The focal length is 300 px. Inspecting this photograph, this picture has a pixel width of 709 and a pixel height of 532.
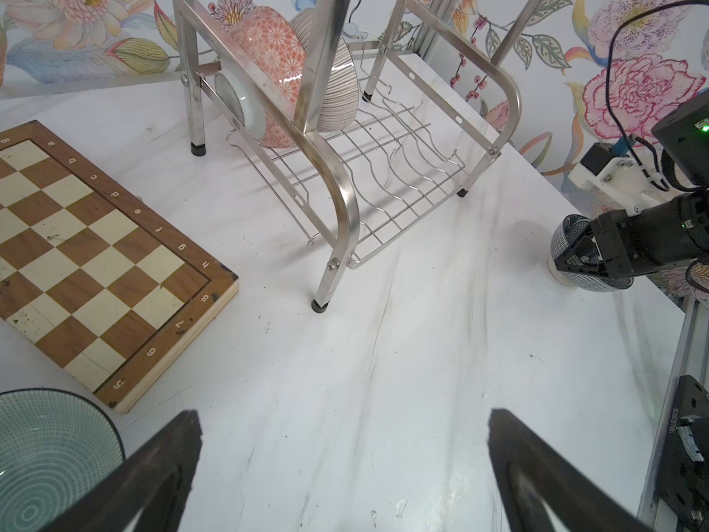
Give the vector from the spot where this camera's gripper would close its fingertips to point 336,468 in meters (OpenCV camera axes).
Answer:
(-0.012, 0.106, 0.154)

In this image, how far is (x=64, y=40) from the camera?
1.087 ft

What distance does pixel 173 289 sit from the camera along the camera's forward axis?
0.240 meters

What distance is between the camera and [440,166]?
0.502m

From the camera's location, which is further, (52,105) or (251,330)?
(52,105)

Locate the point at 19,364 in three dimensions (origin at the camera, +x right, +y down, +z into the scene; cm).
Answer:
(-24.2, 6.6, 20.9)

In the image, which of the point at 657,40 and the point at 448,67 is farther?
the point at 448,67

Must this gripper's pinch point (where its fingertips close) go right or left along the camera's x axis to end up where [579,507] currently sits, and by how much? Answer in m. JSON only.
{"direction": "right", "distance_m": 0.049}

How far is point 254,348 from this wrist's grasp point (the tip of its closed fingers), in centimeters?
19.6

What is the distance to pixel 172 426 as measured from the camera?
8.3cm

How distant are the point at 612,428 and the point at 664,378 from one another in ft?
0.509

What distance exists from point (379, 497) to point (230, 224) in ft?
0.911

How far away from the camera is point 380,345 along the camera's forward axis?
31.4 centimetres

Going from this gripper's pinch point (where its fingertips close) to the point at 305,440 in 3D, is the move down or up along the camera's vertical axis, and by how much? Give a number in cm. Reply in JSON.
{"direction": "down", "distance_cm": 8.6}

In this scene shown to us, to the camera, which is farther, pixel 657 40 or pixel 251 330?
pixel 657 40

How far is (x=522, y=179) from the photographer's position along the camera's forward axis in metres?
0.570

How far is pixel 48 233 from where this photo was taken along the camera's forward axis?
8.94 inches

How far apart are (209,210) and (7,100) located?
0.234 meters

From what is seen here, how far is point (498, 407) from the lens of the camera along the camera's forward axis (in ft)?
1.074

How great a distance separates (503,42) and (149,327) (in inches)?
18.17

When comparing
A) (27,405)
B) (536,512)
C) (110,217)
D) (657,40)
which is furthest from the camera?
(657,40)

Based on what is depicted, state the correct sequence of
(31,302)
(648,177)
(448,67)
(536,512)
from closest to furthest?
1. (536,512)
2. (31,302)
3. (648,177)
4. (448,67)

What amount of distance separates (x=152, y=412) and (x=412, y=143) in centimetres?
48.3

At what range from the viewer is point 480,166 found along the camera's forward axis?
1.413 feet

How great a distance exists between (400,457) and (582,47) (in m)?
0.699

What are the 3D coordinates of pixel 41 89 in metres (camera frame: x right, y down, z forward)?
(-0.373, -0.196, 0.338)

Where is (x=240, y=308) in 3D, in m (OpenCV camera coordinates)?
(-0.109, 0.037, 0.282)
